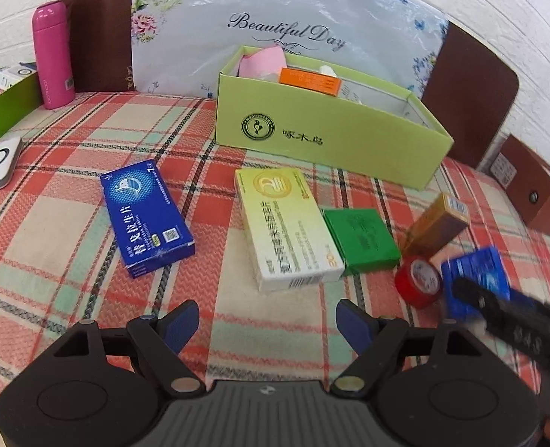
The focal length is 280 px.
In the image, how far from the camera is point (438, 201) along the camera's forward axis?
20.6cm

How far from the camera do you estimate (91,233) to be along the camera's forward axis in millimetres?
197

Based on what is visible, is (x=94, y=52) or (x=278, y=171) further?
(x=94, y=52)

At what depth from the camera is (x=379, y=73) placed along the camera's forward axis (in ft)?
1.209

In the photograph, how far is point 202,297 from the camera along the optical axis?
0.613 feet

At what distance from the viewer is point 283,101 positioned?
26.2cm

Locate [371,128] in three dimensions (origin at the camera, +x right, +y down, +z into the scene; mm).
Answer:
(104, -103, 276)

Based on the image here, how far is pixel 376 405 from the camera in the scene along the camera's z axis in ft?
0.163

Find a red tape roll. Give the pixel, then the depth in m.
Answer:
(419,282), 0.213 m

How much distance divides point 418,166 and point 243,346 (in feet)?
0.935

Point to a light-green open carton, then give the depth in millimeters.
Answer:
(327, 132), 286 millimeters

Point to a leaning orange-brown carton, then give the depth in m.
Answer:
[437, 226], 0.208 m

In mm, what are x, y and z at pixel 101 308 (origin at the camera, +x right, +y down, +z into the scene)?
(-121, 58, 161)

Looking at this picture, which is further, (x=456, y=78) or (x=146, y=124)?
(x=456, y=78)

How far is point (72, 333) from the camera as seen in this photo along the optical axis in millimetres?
71

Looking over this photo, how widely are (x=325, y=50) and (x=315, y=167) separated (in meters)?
0.198

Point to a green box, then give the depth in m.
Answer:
(361,237), 0.228 m

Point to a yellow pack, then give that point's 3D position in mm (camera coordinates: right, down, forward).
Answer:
(289,226), at (12, 2, 222)

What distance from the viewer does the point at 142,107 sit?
0.344m

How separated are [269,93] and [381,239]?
17.5cm

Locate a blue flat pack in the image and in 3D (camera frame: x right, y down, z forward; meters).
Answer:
[145,215], at (-0.101, -0.007, 0.201)

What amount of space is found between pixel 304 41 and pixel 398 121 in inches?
7.68

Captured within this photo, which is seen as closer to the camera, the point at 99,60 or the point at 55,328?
the point at 55,328
